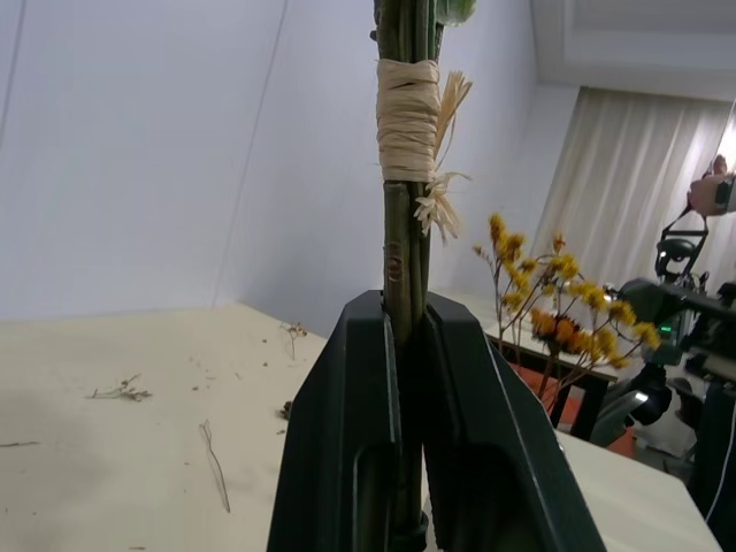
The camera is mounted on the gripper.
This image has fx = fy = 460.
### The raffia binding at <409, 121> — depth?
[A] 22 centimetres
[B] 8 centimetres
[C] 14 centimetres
B

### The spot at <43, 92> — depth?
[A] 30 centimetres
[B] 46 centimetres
B

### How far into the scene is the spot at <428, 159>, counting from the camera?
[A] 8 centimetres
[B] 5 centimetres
A

